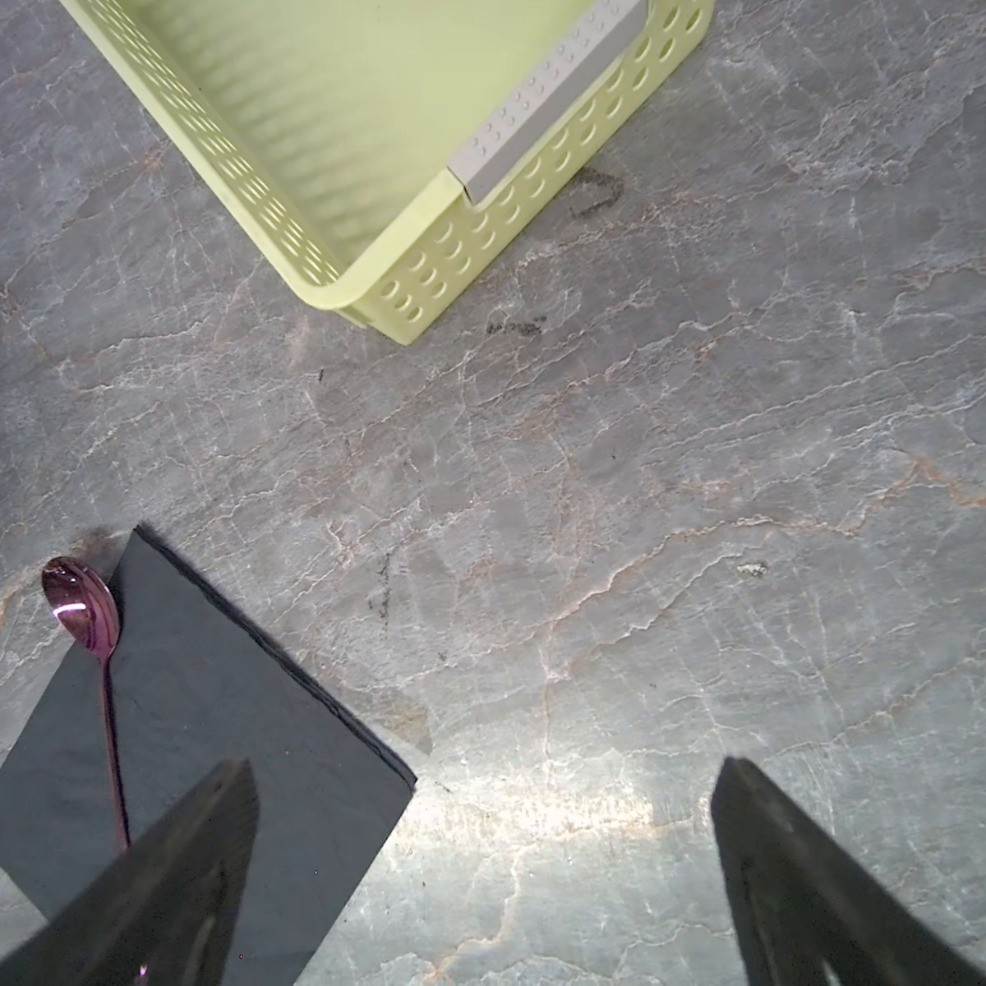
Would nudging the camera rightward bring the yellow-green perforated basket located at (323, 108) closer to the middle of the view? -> No.
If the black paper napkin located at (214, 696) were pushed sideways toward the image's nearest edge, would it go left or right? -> Left.
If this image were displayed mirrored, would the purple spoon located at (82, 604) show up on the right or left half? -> Right.
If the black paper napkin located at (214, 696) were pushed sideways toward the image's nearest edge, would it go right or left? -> Left.
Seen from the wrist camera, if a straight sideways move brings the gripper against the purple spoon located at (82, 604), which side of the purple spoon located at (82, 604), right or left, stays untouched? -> Left.
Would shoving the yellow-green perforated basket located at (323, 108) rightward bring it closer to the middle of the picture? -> Yes.
